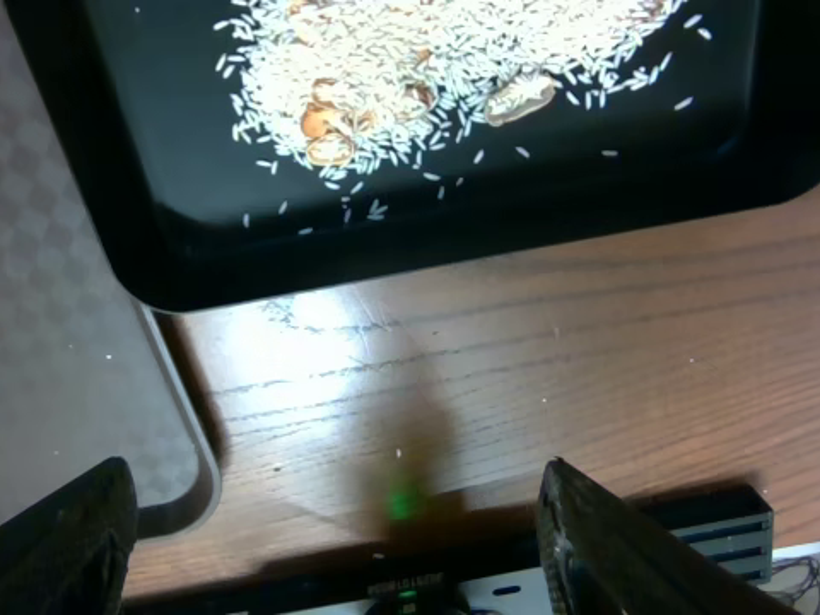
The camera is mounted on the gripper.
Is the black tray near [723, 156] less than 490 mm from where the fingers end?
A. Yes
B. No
A
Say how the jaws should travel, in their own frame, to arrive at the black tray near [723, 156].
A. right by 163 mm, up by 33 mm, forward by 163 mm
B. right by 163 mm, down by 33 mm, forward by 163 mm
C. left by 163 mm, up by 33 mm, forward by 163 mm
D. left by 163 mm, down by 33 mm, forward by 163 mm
A
